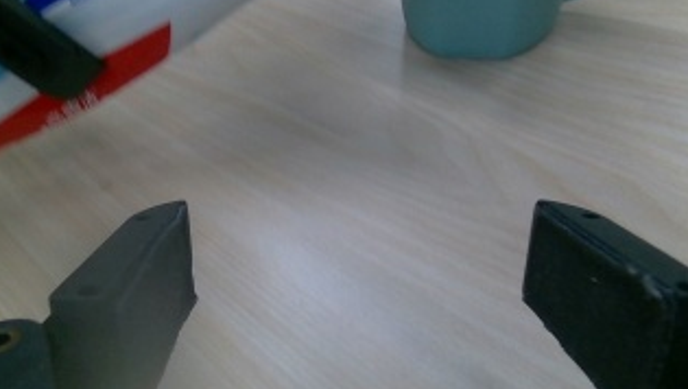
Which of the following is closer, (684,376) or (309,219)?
(684,376)

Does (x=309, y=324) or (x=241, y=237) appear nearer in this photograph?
(x=309, y=324)

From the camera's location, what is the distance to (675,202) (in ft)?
0.560

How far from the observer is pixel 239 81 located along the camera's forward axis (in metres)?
0.240

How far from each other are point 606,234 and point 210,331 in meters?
0.128

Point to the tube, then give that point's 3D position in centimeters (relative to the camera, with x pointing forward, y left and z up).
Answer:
(105, 5), at (16.2, 8.3, 6.6)

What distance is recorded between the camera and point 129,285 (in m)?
0.067

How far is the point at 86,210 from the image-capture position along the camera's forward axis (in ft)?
0.667

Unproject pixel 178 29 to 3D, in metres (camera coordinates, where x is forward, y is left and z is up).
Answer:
(0.173, 0.062, 0.061)

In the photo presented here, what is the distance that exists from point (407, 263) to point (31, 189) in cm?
17.9

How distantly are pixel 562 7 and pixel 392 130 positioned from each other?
111 mm

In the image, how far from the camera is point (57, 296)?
0.063 meters

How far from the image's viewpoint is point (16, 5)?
0.480ft

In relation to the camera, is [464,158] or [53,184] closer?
[464,158]

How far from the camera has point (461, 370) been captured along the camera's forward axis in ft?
0.480

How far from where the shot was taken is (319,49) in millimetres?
246

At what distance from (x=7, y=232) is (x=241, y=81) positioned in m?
0.129

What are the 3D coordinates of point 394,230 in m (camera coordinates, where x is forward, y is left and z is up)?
(0.178, -0.018, -0.013)
